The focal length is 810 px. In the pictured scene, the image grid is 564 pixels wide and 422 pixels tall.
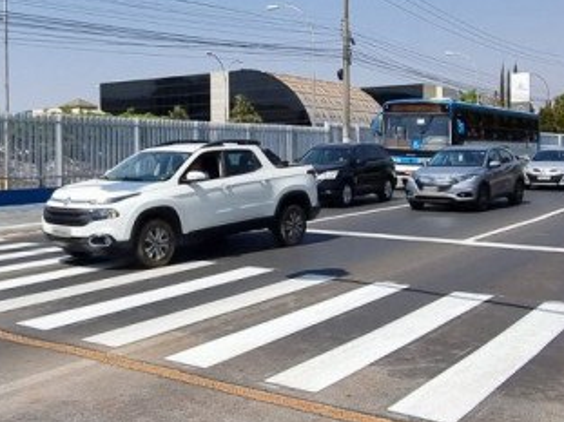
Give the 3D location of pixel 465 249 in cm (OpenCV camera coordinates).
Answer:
(303, 62, 1414)

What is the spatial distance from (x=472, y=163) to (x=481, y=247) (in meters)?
7.82

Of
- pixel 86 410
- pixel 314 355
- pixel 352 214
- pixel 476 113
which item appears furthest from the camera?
pixel 476 113

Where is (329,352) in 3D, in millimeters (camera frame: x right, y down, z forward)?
(394, 1217, 7193)

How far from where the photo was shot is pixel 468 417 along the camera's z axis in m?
5.68

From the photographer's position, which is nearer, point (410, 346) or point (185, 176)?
point (410, 346)

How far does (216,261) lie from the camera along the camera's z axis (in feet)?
40.3

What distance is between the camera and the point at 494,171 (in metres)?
21.8

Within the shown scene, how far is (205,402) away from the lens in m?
5.73

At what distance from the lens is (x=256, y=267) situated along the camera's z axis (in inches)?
464

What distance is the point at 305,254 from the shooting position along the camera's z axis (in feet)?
43.4

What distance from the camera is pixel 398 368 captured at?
22.2 ft

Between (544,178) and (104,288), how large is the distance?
917 inches

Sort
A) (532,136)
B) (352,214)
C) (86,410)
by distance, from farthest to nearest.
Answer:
(532,136)
(352,214)
(86,410)

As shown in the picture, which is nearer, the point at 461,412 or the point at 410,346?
the point at 461,412

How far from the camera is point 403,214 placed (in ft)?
66.9

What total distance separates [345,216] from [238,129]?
11.2m

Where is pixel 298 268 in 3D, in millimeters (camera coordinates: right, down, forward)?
(218, 820, 11699)

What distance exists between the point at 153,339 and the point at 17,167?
16529 mm

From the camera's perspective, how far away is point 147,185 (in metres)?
11.6

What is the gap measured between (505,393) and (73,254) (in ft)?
25.9

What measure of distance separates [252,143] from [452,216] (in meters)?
7.76

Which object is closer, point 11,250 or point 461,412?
point 461,412
